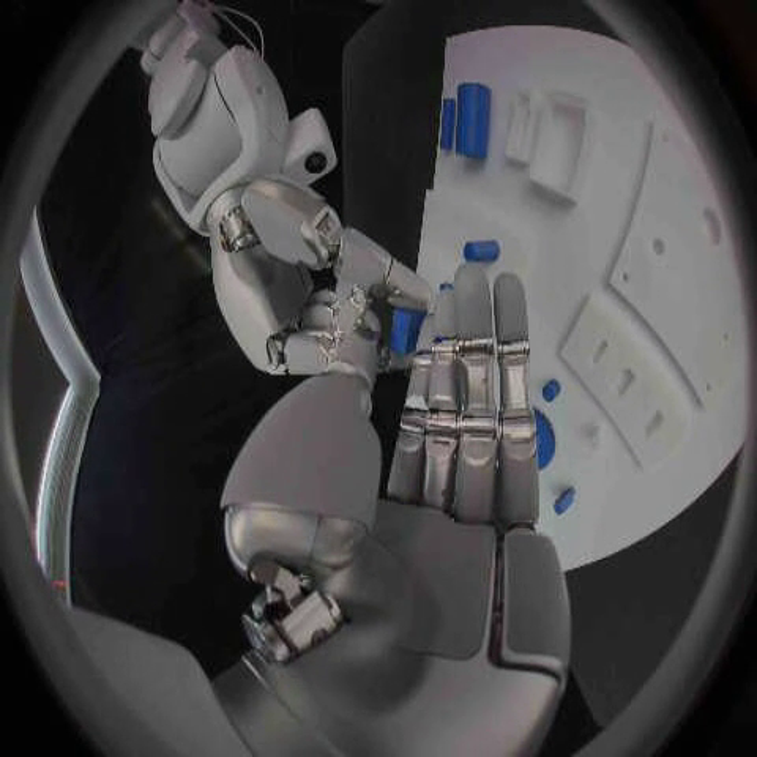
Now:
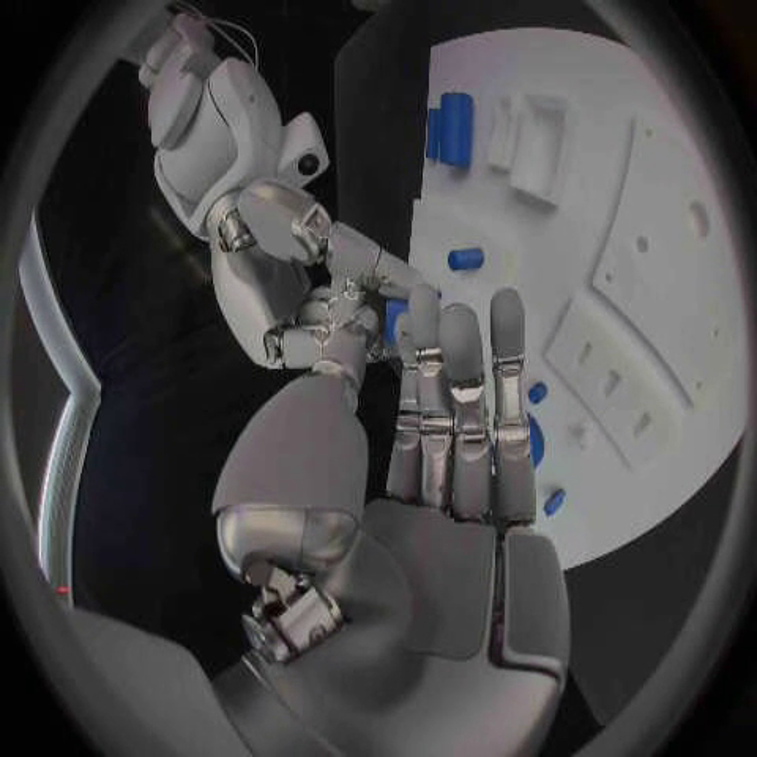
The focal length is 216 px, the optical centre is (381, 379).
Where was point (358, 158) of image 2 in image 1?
[366, 148]
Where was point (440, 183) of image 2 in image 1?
[454, 174]
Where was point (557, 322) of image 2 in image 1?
[572, 319]
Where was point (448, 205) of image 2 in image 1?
[462, 197]
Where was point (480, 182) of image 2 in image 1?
[496, 174]
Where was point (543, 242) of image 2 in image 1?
[560, 237]
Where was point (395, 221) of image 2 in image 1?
[404, 213]
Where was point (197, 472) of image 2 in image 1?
[197, 465]
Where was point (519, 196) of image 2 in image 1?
[537, 190]
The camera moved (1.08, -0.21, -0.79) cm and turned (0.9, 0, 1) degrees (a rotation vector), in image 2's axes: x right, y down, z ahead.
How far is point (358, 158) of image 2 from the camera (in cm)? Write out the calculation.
Match in image 1: (366, 148)
Lens distortion: small
Without the rotation = (366, 148) rotated by (-0.9, 0, -1) degrees = (362, 155)
Shift in x = 362 - 358 = 4 px, too small to triangulate
Estimated depth ≈ 34.7 cm
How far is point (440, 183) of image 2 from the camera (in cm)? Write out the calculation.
Match in image 1: (454, 174)
Lens distortion: too large to triangulate
Estimated depth ≈ 20.6 cm
